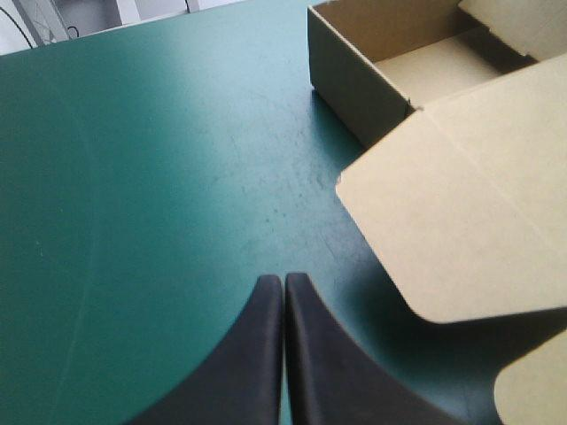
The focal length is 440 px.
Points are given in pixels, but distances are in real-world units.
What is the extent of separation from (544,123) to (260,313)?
0.928 feet

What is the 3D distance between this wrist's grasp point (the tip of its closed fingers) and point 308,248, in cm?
27.8

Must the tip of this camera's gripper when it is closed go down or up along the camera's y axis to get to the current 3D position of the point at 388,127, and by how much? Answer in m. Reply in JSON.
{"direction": "up", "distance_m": 0.090}

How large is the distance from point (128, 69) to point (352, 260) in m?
0.417

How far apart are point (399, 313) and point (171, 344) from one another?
18.2 cm

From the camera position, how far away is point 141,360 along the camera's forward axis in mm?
340

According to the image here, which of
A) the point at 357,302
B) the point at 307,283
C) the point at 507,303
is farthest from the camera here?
the point at 357,302

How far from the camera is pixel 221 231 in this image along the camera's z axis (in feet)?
1.363

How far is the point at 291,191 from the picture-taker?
441 millimetres

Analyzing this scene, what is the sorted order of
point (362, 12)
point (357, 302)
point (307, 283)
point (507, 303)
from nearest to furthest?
point (307, 283) → point (507, 303) → point (357, 302) → point (362, 12)

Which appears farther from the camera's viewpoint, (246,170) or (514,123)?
(246,170)

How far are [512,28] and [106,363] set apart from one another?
0.536m

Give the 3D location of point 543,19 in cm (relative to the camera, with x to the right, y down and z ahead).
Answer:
(28.1, -18.2, 47.2)

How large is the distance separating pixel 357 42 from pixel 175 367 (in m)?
0.406

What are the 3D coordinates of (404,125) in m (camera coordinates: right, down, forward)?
(0.094, -0.049, 0.331)

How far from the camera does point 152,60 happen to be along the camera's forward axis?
0.613 meters

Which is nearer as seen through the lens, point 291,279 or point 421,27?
point 291,279

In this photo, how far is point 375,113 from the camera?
1.374ft

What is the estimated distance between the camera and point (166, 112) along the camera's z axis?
53.7 centimetres

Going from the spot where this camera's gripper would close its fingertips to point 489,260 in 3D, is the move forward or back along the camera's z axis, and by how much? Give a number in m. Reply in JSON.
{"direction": "forward", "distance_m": 0.137}

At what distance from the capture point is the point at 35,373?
339mm

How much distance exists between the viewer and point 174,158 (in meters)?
0.485

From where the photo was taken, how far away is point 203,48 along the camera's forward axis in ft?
2.054

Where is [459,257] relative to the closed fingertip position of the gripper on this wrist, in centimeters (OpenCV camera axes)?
(10.6, 0.9, 14.4)

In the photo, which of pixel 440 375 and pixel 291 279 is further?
pixel 440 375

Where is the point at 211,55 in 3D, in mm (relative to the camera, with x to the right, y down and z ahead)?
(-95, -189, 613)

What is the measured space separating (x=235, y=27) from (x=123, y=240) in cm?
38.5
